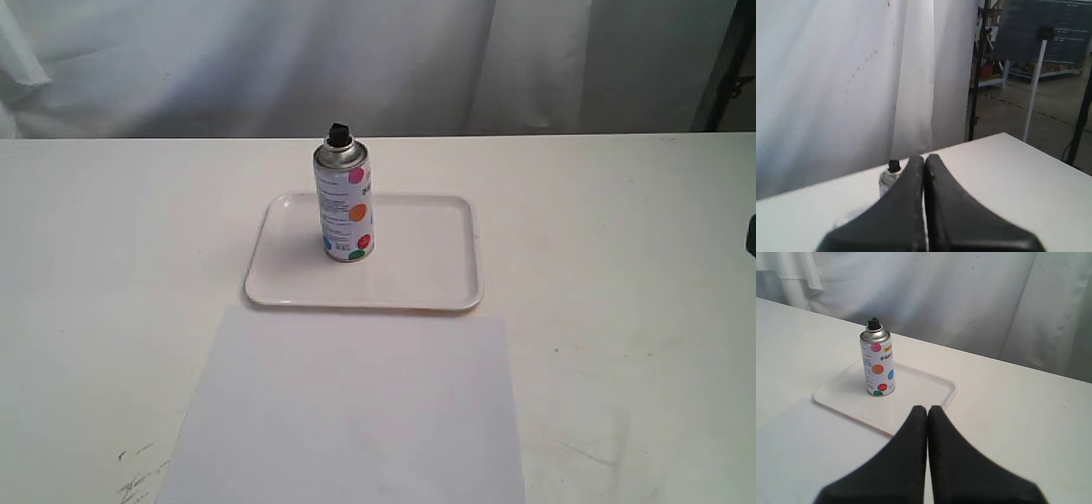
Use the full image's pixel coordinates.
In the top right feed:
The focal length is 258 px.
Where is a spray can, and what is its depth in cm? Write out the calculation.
Location: (890, 179)
Endpoints: (879, 190), (899, 162)
Apparent span = sqrt((899 - 879)^2 + (190 - 162)^2) = 34 px
True span ≈ 6.6 cm
Depth = focal length * true span / apparent span = 258 * 6.6 / 34 = 50.1 cm
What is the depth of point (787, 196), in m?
0.629
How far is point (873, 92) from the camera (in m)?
0.886
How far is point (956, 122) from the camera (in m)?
1.191
